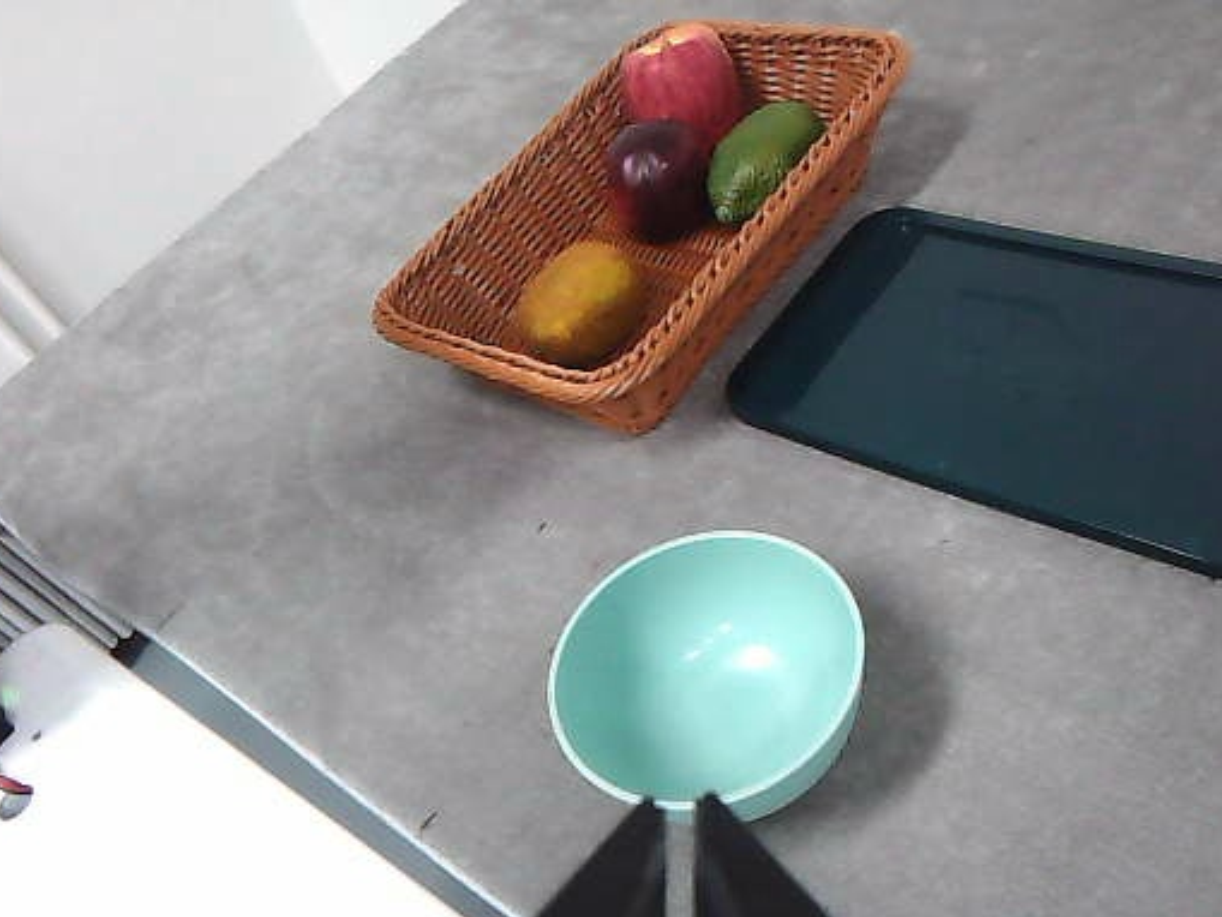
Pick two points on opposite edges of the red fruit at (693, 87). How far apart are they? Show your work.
True span ≈ 6.7 cm
Opposite edges: (624, 108), (735, 76)
Apparent span = √((735 - 624)² + (108 - 76)²) = 116 px
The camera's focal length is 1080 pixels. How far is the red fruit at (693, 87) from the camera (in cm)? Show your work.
Depth = focal length · true span / apparent span = 1080 · 6.7 / 116 = 62.4 cm
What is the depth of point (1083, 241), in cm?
54.5
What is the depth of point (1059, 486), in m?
0.46
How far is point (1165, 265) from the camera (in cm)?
51.4
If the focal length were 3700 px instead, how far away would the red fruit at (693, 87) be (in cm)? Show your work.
Depth = focal length · true span / apparent span = 3700 · 6.7 / 116 = 213.7 cm
